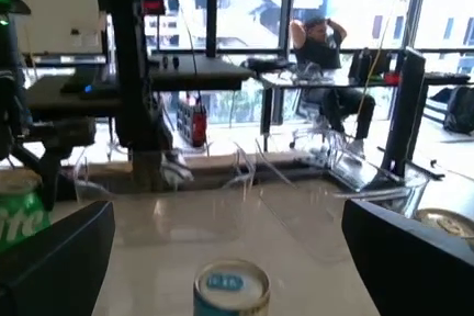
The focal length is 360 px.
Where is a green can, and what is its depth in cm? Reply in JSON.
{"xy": [19, 216], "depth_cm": 40.8}
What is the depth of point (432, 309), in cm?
7.2
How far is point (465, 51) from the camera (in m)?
4.57
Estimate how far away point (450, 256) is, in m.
0.07
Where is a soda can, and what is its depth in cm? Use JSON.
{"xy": [230, 288], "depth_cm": 24.2}
